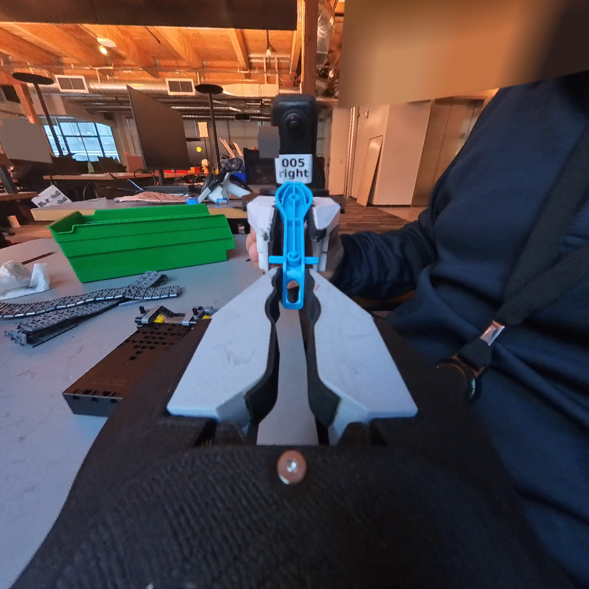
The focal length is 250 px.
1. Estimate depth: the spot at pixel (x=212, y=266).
20.6 in.
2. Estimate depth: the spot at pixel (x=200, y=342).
3.3 in.
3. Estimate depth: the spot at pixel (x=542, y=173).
6.6 in.
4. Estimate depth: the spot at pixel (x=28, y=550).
5.2 in.
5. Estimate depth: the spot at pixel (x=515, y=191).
7.1 in.
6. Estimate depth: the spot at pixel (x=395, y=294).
15.1 in.
